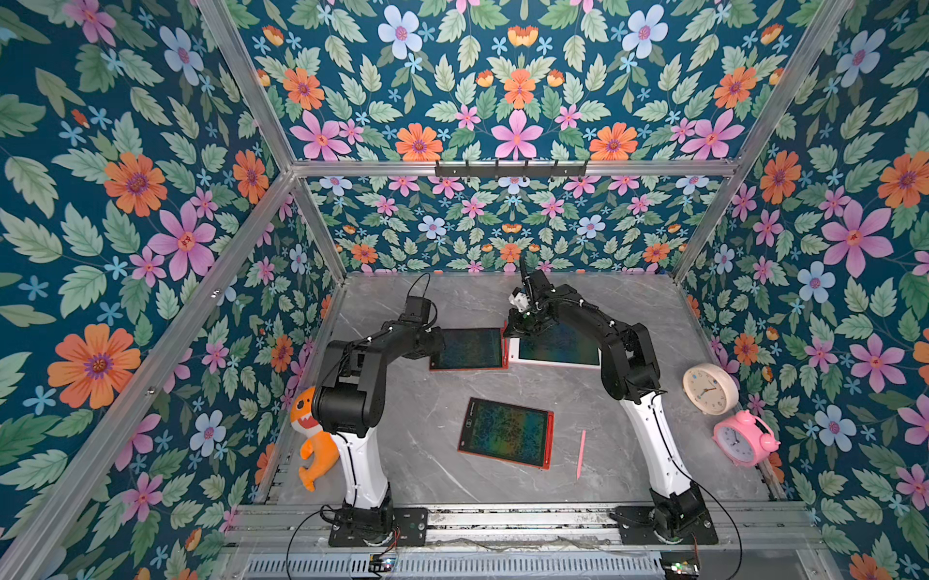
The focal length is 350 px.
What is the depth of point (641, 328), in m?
0.667
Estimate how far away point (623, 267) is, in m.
1.255
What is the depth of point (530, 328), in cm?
95.2
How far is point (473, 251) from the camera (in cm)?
119.7
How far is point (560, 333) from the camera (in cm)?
106.7
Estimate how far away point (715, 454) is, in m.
0.851
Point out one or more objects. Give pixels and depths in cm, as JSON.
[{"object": "pink stylus", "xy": [580, 456], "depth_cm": 84.5}, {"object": "cream round clock", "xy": [711, 389], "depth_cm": 87.1}]
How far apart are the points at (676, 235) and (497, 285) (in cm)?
60.1
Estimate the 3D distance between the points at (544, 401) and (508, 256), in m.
0.507
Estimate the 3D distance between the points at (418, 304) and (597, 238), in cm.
64.8
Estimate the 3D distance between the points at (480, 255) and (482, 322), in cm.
24.8
